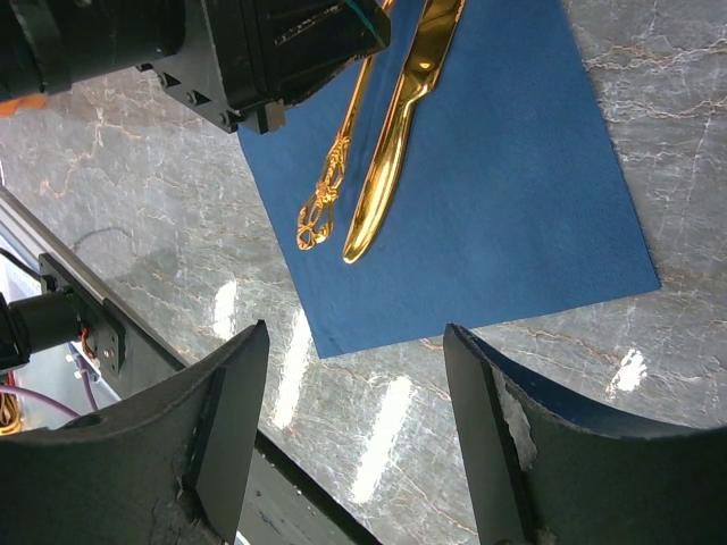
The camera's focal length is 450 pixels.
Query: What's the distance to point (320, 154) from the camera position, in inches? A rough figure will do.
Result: 10
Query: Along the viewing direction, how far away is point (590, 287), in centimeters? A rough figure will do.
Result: 19
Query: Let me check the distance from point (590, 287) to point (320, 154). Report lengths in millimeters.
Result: 159
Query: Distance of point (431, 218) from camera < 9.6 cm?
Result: no
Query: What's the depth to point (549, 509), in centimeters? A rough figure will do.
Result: 7
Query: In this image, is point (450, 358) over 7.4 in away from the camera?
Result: no
